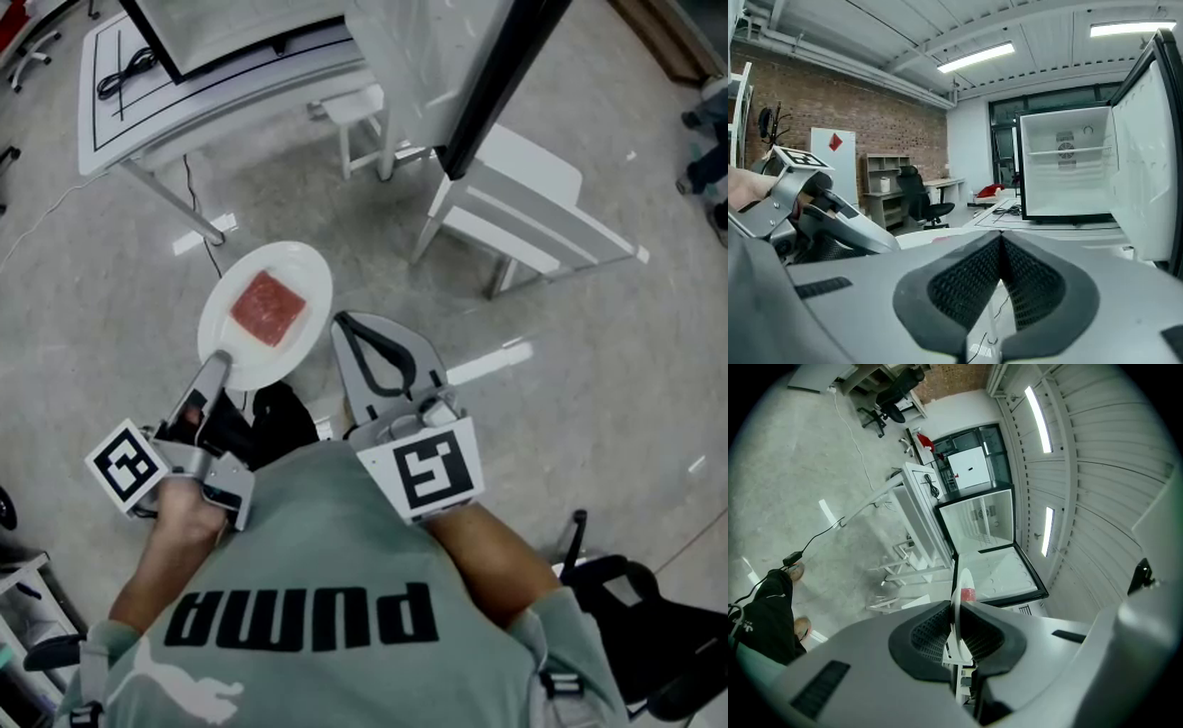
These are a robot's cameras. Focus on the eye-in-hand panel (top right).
**Question:** Tell me the distance from the viewpoint to the fridge at pixel [1067, 159]. (Unit: centimeters) Reply in plain English.
**Answer:** Somewhere near 71 centimeters.

**Question:** What's the range from the camera to the spot at [991, 55], in centimeters? Reply in plain English.
**Answer:** 187 centimeters from the camera.

**Question:** depth of the spot at [999, 152] relative to the spot at [1122, 99], how much more
(Unit: centimeters) Reply in plain English.
**Answer:** About 367 centimeters further away.

**Question:** depth from camera for the spot at [885, 42]
(Unit: centimeters) Reply in plain English.
**Answer:** Depth: 205 centimeters.

**Question:** If I'm looking through this camera, how far away is the spot at [887, 212], in centimeters? Reply in plain English.
**Answer:** Depth: 292 centimeters.

